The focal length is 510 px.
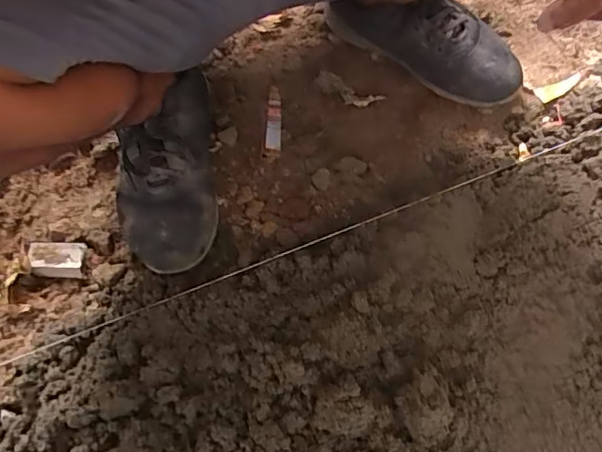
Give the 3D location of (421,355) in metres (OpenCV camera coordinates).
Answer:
(0.115, 0.124, 0.479)

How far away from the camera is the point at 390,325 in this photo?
477 mm

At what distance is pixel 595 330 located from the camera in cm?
46.9

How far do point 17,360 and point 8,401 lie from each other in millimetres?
45

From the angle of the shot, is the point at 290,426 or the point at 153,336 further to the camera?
the point at 153,336

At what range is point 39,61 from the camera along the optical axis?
0.285m

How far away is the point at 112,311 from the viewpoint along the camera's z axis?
0.542 metres

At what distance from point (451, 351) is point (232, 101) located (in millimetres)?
394

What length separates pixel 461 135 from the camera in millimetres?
592

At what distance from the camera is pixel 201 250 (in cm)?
55.5

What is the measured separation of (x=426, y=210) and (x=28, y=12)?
0.376 metres

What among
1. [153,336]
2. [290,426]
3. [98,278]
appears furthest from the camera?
[98,278]

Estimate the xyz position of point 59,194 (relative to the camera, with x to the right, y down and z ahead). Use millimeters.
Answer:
(-281, -36, 627)

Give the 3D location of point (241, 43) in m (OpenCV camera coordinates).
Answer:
(-0.074, -0.233, 0.676)

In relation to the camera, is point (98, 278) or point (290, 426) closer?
point (290, 426)

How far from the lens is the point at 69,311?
1.856 ft

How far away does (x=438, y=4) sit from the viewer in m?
0.573

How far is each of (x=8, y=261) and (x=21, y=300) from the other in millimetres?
50

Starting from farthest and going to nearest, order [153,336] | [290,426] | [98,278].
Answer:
[98,278] > [153,336] > [290,426]

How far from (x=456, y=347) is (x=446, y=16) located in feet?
1.197

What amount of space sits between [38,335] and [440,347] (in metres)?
0.425

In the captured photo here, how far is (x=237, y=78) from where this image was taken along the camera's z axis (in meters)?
0.659
